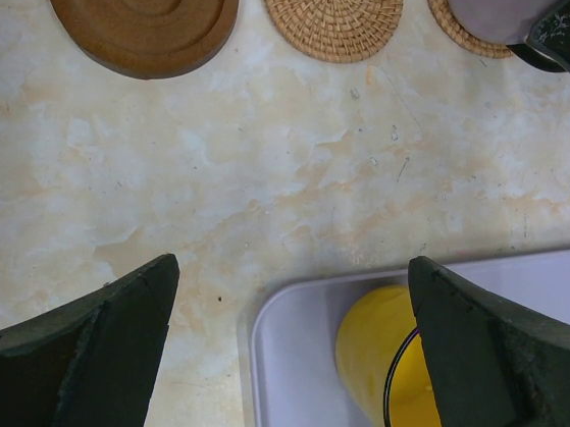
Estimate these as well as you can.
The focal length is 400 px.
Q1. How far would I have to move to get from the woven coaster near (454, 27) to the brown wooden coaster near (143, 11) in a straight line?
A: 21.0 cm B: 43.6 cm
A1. A

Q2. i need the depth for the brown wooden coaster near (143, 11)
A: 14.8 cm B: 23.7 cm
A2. B

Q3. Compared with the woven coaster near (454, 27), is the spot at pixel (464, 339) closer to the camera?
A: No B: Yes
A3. B

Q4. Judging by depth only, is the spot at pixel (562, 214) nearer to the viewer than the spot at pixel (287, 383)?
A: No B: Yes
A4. A

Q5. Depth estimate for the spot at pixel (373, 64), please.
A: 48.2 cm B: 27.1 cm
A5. B

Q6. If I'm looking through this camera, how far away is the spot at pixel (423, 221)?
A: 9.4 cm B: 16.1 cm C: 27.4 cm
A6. C

